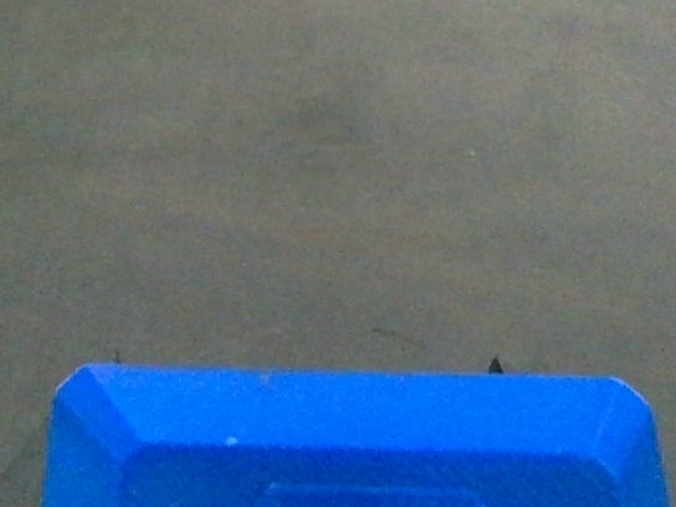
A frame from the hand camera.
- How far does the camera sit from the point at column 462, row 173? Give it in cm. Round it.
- 67 cm
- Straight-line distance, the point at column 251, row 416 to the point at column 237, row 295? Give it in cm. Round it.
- 44 cm
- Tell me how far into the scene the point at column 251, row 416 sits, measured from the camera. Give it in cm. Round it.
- 7 cm
